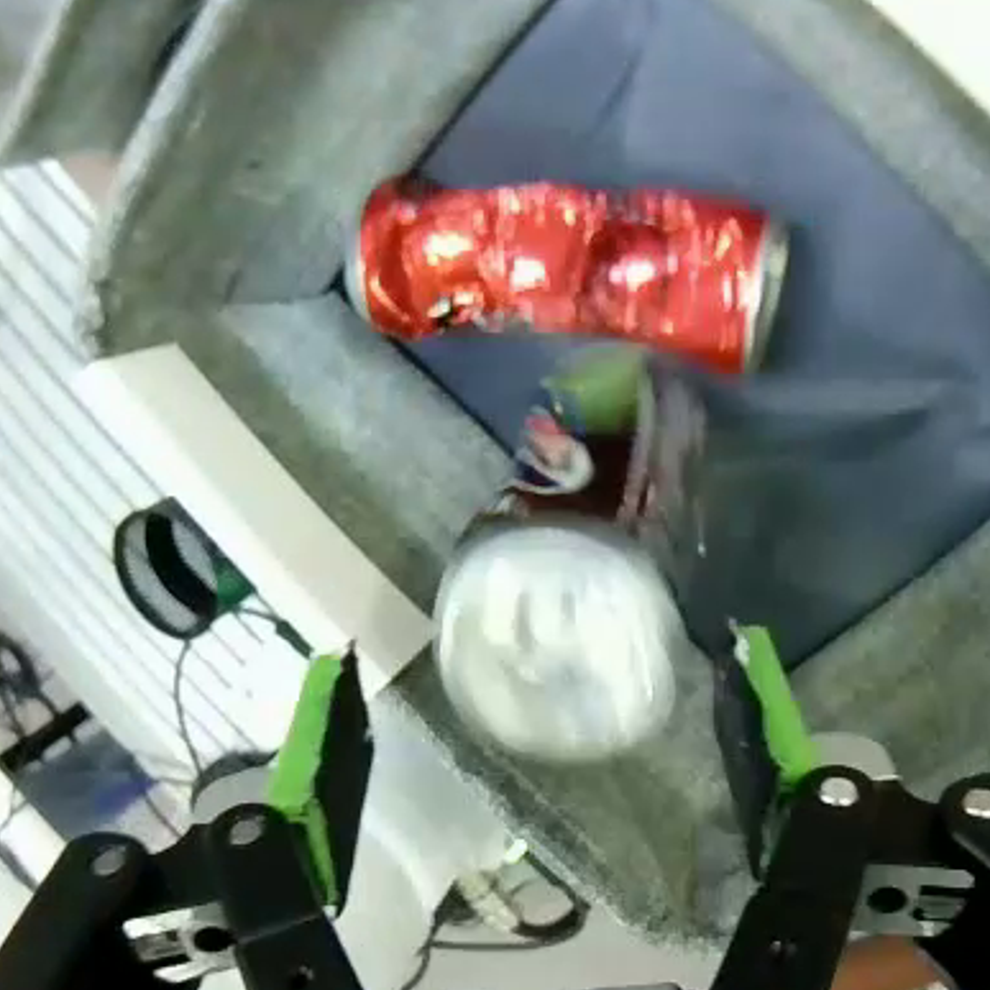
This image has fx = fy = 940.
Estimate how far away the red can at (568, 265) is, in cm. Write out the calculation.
Physical size ≈ 4.1 cm
Edges: (562, 331), (576, 188)
Apparent size = √((576 - 562)² + (331 - 188)²) = 144 px
Distance = focal length × physical size / apparent size = 940 × 4.1 / 144 = 26.8 cm
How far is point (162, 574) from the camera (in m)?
0.51
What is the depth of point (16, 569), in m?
0.73
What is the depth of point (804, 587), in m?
0.31
